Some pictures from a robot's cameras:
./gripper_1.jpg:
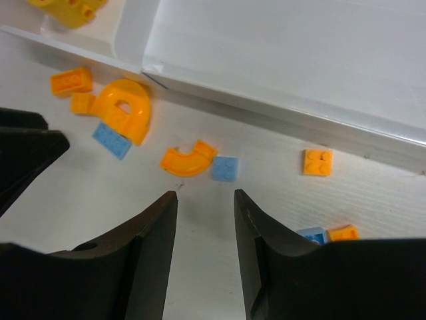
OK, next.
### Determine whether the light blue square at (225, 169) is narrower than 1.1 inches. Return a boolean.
true

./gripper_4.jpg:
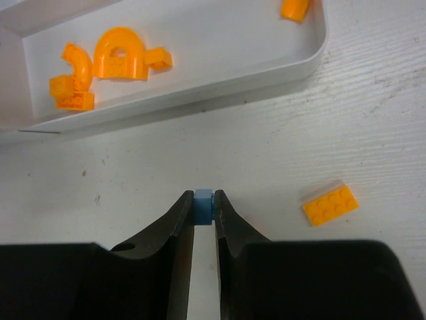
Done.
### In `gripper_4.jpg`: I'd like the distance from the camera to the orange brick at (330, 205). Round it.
7 inches

